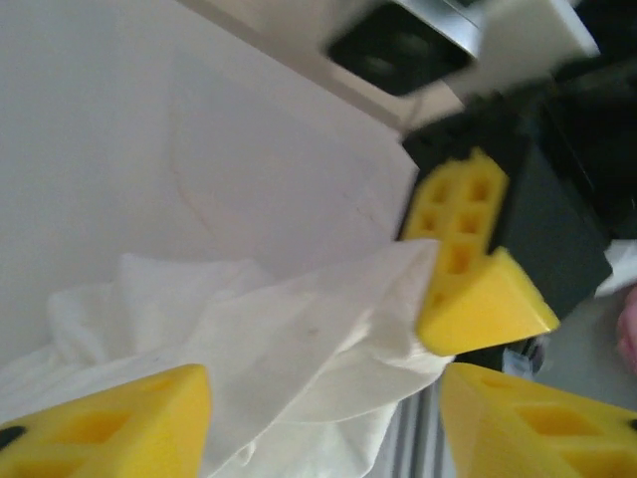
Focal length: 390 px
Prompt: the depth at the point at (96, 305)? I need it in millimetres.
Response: 295

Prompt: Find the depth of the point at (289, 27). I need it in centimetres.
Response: 58.9

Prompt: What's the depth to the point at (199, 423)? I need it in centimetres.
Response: 8.8

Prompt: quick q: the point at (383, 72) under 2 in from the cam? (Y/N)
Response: N

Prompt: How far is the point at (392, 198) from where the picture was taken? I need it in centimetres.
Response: 50.7

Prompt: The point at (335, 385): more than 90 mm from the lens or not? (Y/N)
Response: Y

